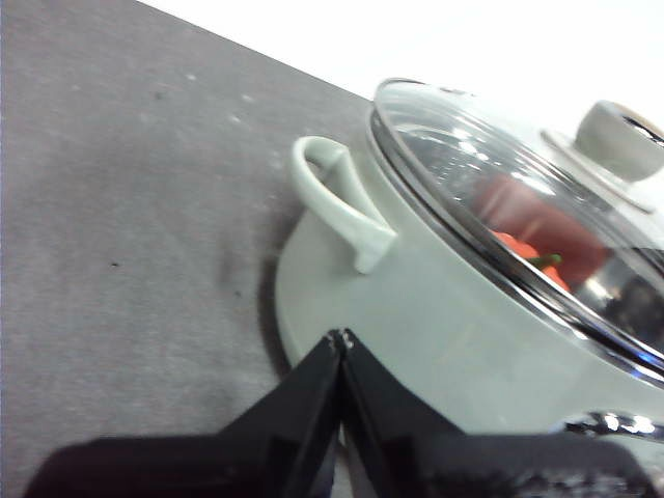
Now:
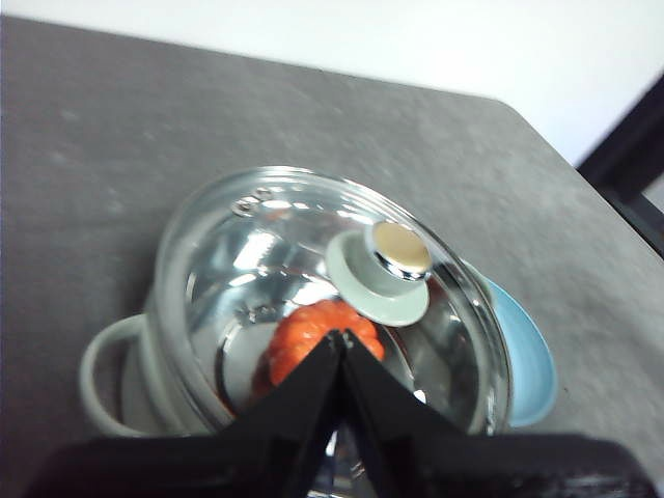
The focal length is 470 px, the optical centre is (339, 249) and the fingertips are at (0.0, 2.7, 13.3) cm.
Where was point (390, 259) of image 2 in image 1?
[643, 124]
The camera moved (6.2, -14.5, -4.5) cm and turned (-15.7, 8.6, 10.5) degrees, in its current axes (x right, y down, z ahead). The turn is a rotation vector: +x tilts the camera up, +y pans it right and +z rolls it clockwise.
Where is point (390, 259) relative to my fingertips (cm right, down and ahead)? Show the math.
Same point in image 1: (643, 124)
Lens distortion: small
Corrected for the turn = (643, 124) rotated by (15.7, -8.6, -10.5) degrees = (543, -63)
Disparity in y = -63 - 259 = -322 px
Pixels from centre = -63 - 249 = -312 px
Depth = (focal length · move down - pixels from centre · move ahead) / disparity = (470 · (-14.5) - (-312) · (-4.5)) / (-322) = (-6815 - 1404) / (-322) = -8219 / (-322) = 25.5 cm
Right of the camera = (x - centre x) · depth / focal length = (390 - 339) · 25.5 / 470 = 2.8 cm
Down from the camera = (y - centre y) · depth / focal length = (259 - 249) · 25.5 / 470 = 0.5 cm
Offset = (right, down, depth) - fingertips = (2.8, 0.5, 25.5) - (0.0, 2.7, 13.3) = (2.8, -2.2, 12.2) cm
Is that point where the fingertips would close? no
